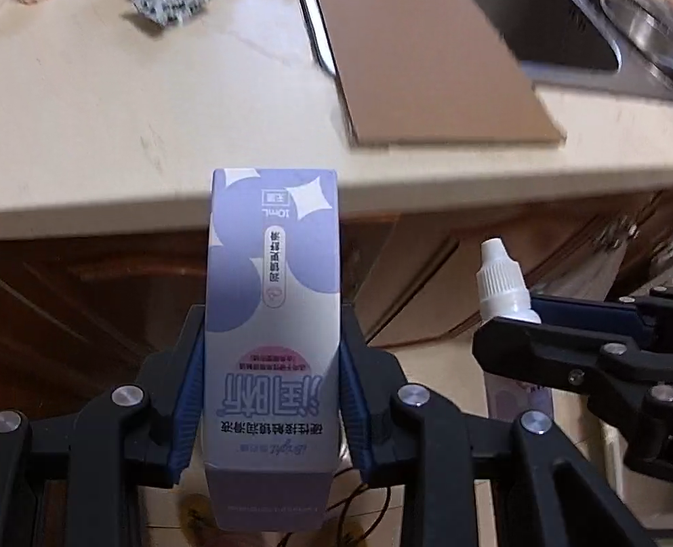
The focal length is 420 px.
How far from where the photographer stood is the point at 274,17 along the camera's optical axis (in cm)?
29.5

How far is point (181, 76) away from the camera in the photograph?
0.839 ft

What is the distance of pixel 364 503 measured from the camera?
852 millimetres

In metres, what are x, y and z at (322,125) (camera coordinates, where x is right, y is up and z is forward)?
(-0.008, 0.093, 0.255)

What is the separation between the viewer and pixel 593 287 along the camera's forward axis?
62.2 cm

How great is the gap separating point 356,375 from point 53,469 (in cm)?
6.8

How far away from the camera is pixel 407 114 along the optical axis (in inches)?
10.21

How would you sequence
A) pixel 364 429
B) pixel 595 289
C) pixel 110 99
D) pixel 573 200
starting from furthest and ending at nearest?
1. pixel 595 289
2. pixel 573 200
3. pixel 110 99
4. pixel 364 429

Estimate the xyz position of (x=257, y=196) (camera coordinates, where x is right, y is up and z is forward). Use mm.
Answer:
(-22, 21, 115)

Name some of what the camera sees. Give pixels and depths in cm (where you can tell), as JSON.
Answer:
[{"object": "counter", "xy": [120, 131], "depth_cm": 23.1}, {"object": "sink", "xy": [520, 3]}, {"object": "purple box", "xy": [272, 314], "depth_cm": 10.6}, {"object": "bottle", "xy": [503, 284]}]

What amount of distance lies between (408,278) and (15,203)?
0.420 meters

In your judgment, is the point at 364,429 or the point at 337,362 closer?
the point at 364,429

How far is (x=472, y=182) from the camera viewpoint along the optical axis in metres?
0.265

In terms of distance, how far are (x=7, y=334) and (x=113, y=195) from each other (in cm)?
25.2

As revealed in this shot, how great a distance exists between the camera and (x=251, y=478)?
4.03 inches

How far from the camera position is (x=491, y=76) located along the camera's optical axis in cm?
29.2

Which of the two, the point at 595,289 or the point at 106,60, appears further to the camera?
the point at 595,289

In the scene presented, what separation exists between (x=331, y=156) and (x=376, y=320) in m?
0.455
